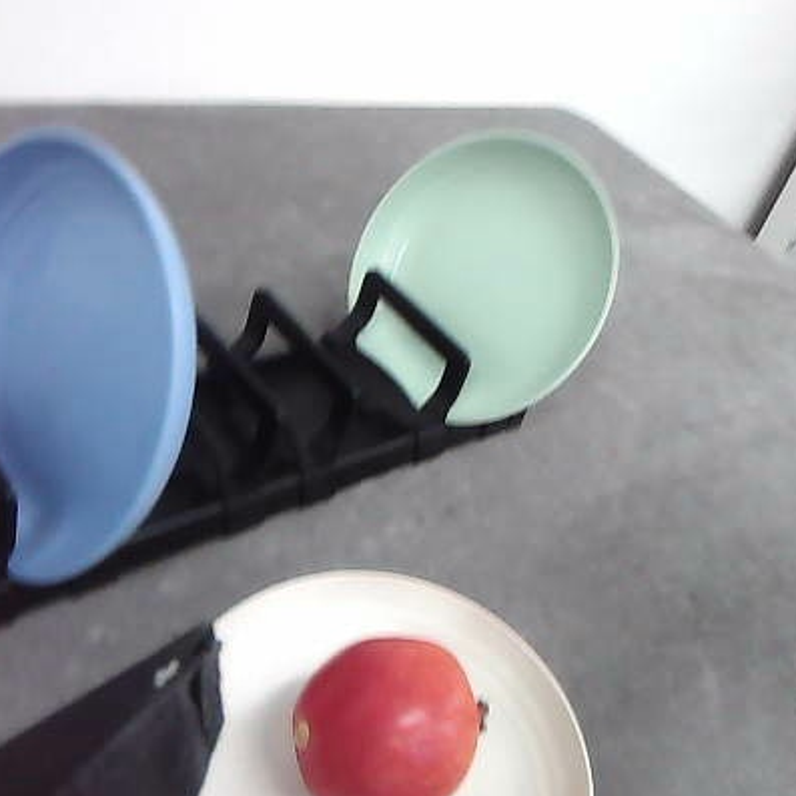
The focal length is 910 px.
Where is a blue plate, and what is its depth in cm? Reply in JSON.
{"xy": [59, 309], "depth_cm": 45.3}
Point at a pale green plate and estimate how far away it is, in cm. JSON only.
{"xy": [496, 231], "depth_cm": 64.9}
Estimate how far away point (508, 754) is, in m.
0.457
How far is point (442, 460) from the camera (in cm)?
61.8
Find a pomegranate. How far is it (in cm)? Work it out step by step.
Location: (389, 716)
Opposite edges: (307, 783), (466, 677)
Size in the image = sqrt((466 - 307)^2 + (783 - 677)^2) = 191 px
Physical size: about 7.9 cm
Distance from the camera = focal length * physical size / size in the image = 910 * 7.9 / 191 = 37.6 cm
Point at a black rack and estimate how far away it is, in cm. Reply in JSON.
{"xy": [357, 430], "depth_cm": 58.1}
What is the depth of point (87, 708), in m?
0.100
